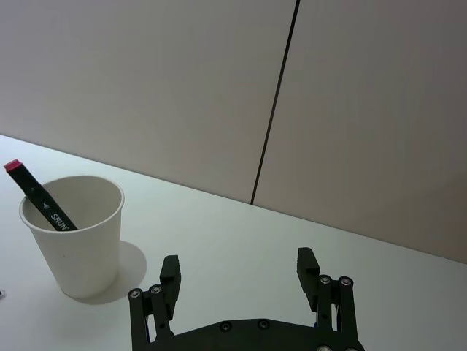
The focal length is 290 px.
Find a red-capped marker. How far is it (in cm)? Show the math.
Pixel: (46, 199)
Edges: (33, 203), (47, 192)
Size in pixels = √((47 − 33)² + (203 − 192)²) = 18 px
Physical size ≈ 1.5 cm
Distance from the camera = focal length × physical size / size in pixels = 290 × 1.5 / 18 = 24.2 cm
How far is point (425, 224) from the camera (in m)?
0.428
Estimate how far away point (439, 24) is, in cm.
30.3
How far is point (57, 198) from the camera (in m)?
0.296
